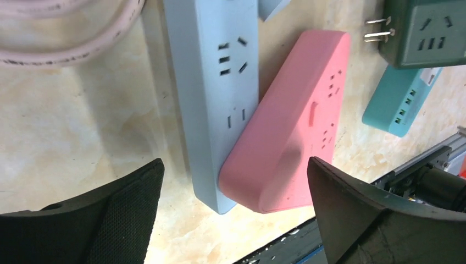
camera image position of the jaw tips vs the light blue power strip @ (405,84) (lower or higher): Lower.
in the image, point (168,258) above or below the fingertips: Below.
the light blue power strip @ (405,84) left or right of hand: Right.
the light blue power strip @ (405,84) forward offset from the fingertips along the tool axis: 4.3 in.
